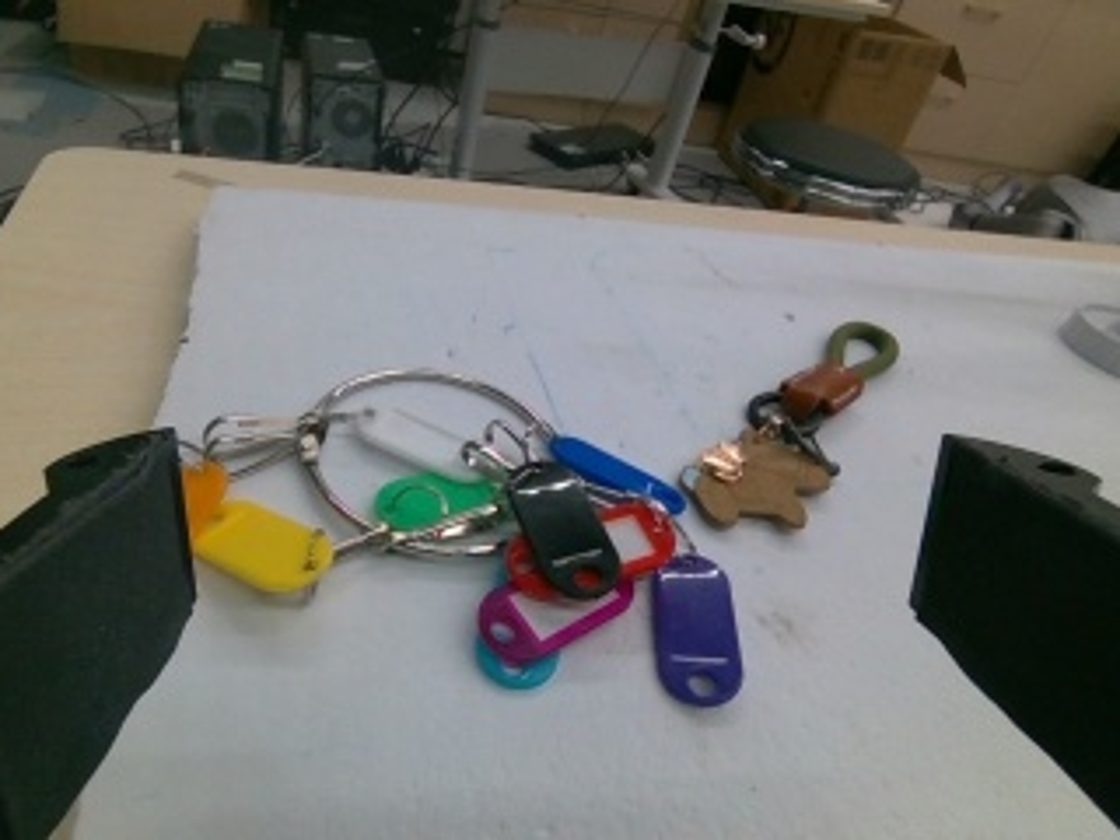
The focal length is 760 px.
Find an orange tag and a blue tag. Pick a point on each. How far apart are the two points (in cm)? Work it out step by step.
Orange tag: at (204, 477), depth: about 20.7 cm
Blue tag: at (701, 663), depth: about 19.7 cm
Gap across the image: about 14.1 cm
Depth gap = 20.7 - 19.7 = 1.0 cm
Straight-line distance = sqrt(gap across the image^2 + depth gap^2) = sqrt(14.1^2 + 1.0^2) = 14.1 cm
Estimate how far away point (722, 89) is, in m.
2.665
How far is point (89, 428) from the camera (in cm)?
25.1
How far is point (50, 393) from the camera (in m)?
0.261
